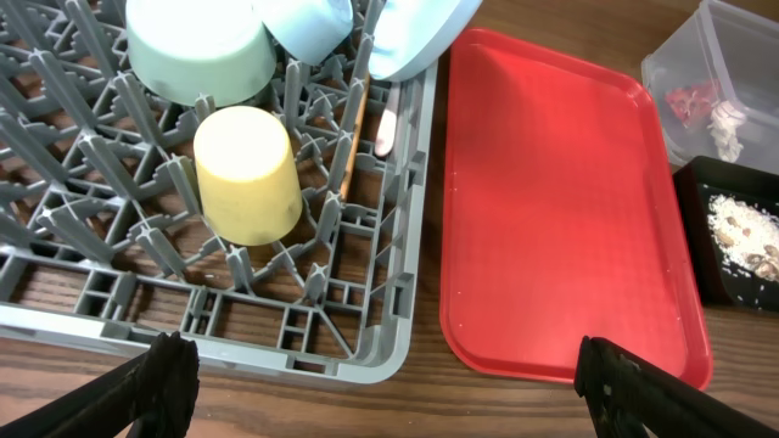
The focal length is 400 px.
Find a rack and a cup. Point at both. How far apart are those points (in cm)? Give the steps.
Rack: pixel (73, 319), depth ≈ 19.7 cm
Cup: pixel (247, 173), depth ≈ 23.6 cm
Difference across the image ≈ 10.8 cm
Depth difference = 23.6 - 19.7 = 3.9 cm
Straight-line distance = sqrt(difference across the image^2 + depth difference^2) = sqrt(10.8^2 + 3.9^2) = 11.5 cm
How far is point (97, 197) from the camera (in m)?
0.31
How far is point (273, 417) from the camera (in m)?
0.29
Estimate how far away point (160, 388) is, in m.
0.08
